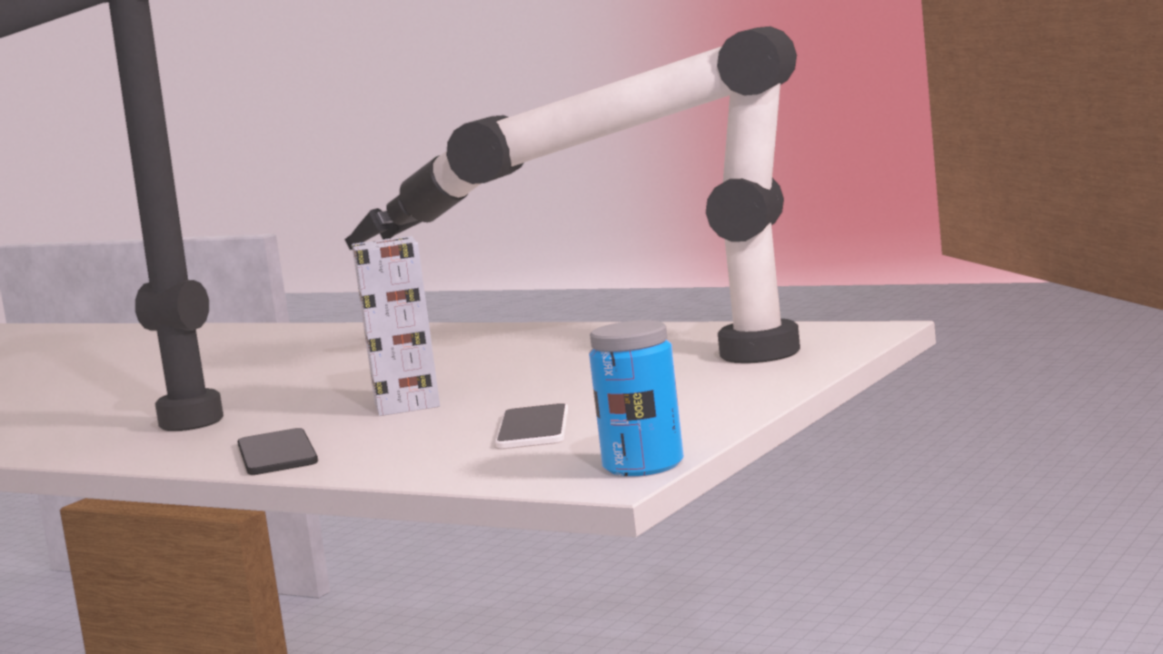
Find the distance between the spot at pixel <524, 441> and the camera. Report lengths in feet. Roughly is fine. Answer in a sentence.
The spot at pixel <524, 441> sits 6 ft from the camera.
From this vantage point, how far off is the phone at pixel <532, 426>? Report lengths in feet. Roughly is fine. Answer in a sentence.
Seen from the camera, the phone at pixel <532, 426> lies at a depth of 6 ft.
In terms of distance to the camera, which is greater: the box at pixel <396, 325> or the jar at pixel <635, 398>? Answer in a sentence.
Of the box at pixel <396, 325> and the jar at pixel <635, 398>, the camera is farther from the box.
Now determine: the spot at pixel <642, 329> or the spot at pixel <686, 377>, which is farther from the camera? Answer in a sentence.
In terms of distance to the camera, between the spot at pixel <642, 329> and the spot at pixel <686, 377> the larger belongs to the spot at pixel <686, 377>.
